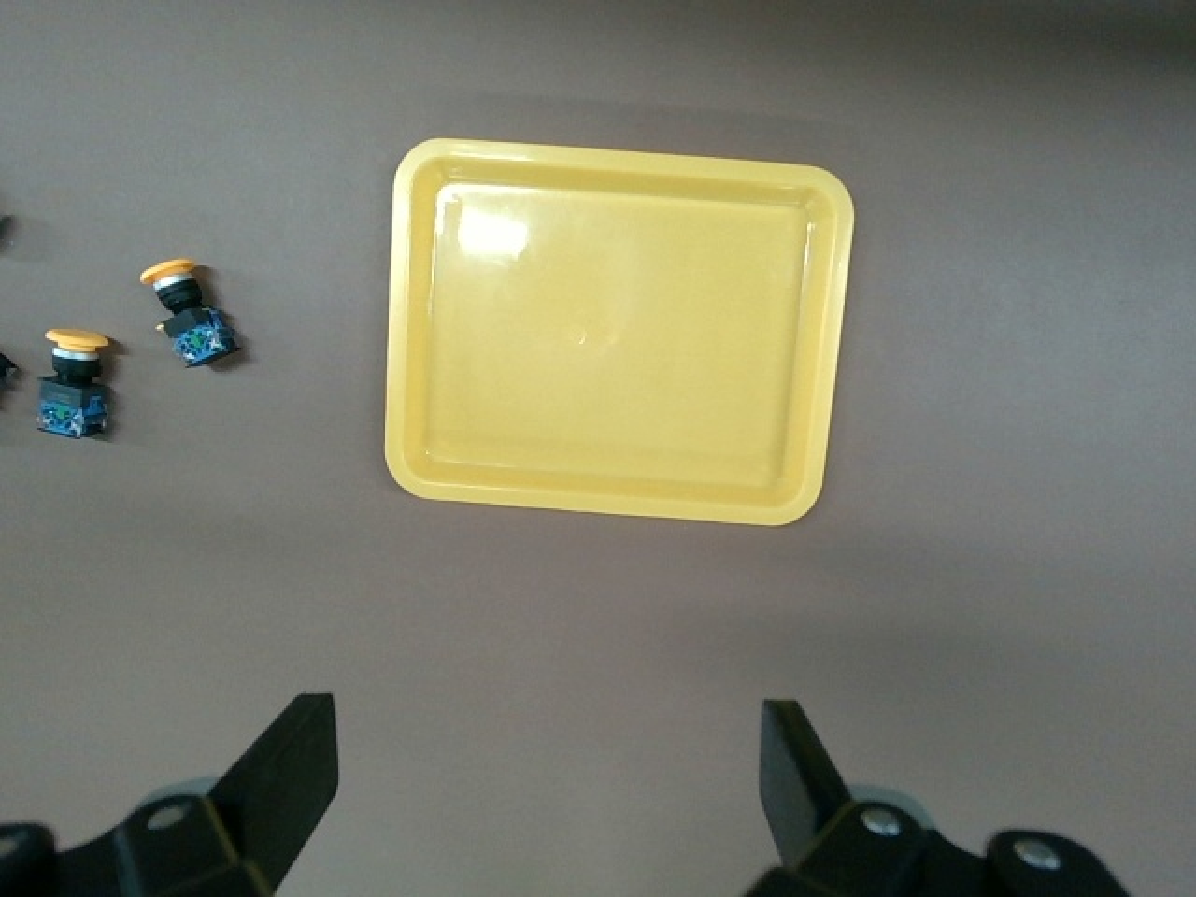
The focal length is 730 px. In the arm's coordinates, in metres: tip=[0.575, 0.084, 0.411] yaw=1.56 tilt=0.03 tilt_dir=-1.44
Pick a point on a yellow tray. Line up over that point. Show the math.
Yellow tray: pixel (617, 329)
Spot straight below the gripper: (600, 463)
Error right in the image ~ 0.015 m
Error up in the image ~ 0.104 m
Image right, in the arm's axes = (cos(yaw), sin(yaw)) = (cos(1.56), sin(1.56)) = (0.011, 1.000)
Image up, in the arm's axes = (-sin(yaw), cos(yaw)) = (-1.000, 0.011)
Move = error right * image right + error up * image up = 0.015 * (0.011, 1.000) + 0.104 * (-1.000, 0.011) = (-0.104, 0.016) m
Goal = tip + move = (0.575, 0.084) + (-0.104, 0.016) = (0.471, 0.100) m
Length of the move = sqrt((-0.104)**2 + 0.016**2) = 0.105 m
Already lined up (within 0.02 m)? 0.105 >= 0.02, so no
